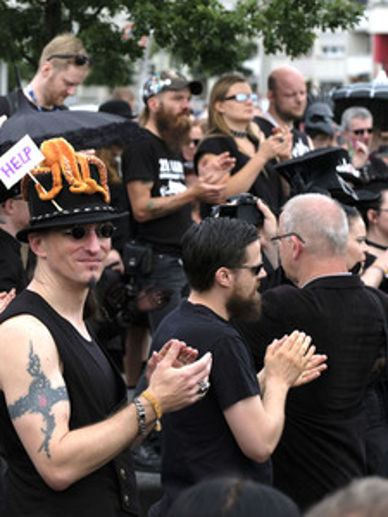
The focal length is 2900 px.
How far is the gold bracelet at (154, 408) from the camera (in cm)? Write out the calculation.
Edges: (144, 389), (161, 429)
Actual size ≈ 9.8 cm
Size in pixels = √((161 - 144)² + (429 - 389)²) = 43 px
Distance = focal length × actual size / size in pixels = 2900 × 9.8 / 43 = 660.9 cm
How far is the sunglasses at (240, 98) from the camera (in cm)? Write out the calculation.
Edges: (224, 97), (257, 98)
Actual size ≈ 15.8 cm
Size in pixels = √((257 - 224)² + (98 - 97)²) = 33 px
Distance = focal length × actual size / size in pixels = 2900 × 15.8 / 33 = 1388.5 cm
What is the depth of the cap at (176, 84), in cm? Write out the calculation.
Edges: (142, 89), (202, 83)
Actual size ≈ 26.5 cm
Size in pixels = √((202 - 142)² + (89 - 83)²) = 60 px
Distance = focal length × actual size / size in pixels = 2900 × 26.5 / 60 = 1280.8 cm
